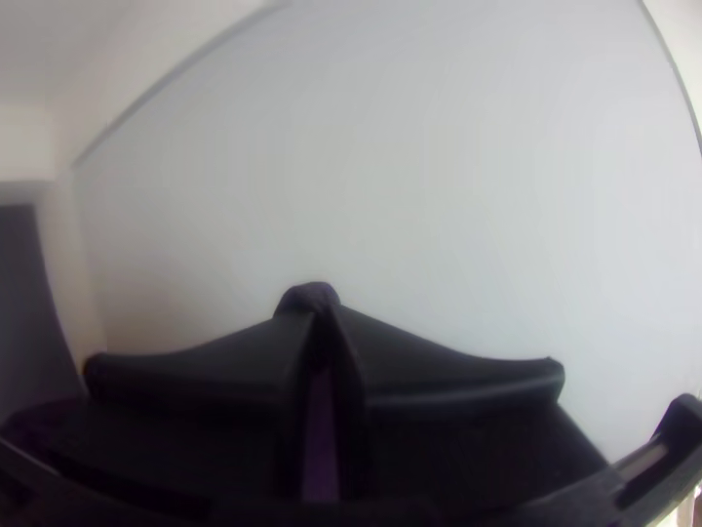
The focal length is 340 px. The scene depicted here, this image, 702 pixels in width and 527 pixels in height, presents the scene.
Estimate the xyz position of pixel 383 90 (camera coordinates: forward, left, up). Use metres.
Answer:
(0.573, -0.067, 0.325)

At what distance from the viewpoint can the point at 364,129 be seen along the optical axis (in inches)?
23.49

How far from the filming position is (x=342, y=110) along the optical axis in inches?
23.64

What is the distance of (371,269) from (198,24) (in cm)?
76.1

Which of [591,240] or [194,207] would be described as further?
[194,207]

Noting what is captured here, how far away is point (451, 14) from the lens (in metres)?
0.505

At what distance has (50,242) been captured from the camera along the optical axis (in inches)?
39.12

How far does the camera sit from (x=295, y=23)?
586 millimetres

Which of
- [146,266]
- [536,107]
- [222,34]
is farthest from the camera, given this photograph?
[146,266]

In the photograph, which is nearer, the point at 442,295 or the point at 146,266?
the point at 442,295

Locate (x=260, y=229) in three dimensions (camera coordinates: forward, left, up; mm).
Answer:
(691, 191, 70)

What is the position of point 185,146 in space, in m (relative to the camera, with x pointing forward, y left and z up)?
(0.707, 0.401, 0.277)

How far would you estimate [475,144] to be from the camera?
55.0 centimetres

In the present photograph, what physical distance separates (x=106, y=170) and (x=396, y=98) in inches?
34.42

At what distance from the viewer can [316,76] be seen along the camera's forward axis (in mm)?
599

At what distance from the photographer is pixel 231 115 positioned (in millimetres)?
662

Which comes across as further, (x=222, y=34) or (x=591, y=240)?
(x=222, y=34)

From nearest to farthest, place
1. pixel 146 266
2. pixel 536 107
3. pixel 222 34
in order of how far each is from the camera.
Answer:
pixel 536 107 < pixel 222 34 < pixel 146 266

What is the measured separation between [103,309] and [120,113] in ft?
2.163

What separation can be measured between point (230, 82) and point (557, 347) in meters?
0.913

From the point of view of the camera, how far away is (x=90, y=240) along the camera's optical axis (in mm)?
881

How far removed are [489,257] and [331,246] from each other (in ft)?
0.995

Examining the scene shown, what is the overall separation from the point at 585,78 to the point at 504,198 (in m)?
0.313
